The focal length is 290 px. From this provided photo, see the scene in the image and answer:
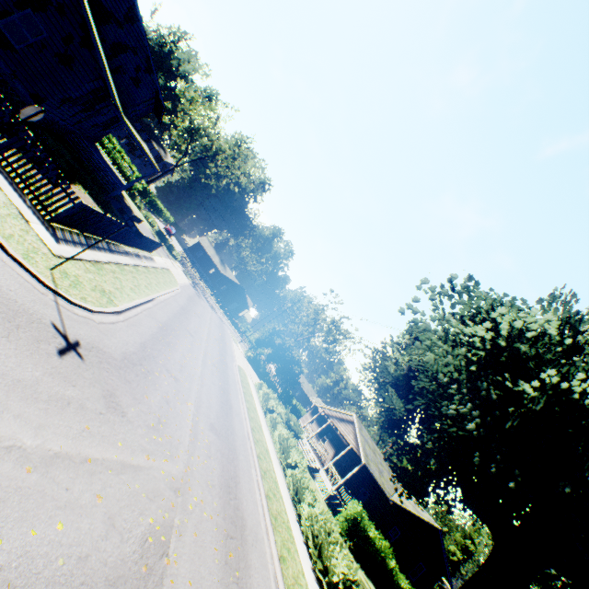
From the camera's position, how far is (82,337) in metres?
7.16

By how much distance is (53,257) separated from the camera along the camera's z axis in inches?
326

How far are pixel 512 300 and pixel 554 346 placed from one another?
5.08 metres

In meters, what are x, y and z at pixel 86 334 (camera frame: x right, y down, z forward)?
(-5.23, 1.01, 7.39)

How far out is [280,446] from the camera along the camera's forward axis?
18969 millimetres

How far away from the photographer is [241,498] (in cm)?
970

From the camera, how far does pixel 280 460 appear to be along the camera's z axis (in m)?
18.3

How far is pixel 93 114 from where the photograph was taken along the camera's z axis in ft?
71.3

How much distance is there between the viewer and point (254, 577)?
736cm

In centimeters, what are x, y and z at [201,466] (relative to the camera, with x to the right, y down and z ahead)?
(-270, 496, 852)

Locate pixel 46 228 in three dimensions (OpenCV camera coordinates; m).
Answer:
(-7.60, -2.02, 9.02)

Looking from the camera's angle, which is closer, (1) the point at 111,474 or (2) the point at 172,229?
(1) the point at 111,474

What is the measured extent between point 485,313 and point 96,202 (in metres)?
22.1

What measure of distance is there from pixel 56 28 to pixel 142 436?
758 inches

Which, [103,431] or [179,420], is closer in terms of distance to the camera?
[103,431]

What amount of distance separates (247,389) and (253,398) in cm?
96

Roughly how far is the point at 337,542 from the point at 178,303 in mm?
16892

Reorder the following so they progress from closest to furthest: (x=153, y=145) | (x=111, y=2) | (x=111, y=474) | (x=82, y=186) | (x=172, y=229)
(x=111, y=474)
(x=82, y=186)
(x=111, y=2)
(x=172, y=229)
(x=153, y=145)

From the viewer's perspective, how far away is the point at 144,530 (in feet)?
16.8

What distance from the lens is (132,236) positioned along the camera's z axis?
55.1ft

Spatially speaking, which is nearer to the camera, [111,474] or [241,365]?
[111,474]

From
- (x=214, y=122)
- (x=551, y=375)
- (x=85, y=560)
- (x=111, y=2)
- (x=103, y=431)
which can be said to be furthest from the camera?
(x=214, y=122)

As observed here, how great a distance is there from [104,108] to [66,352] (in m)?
22.7
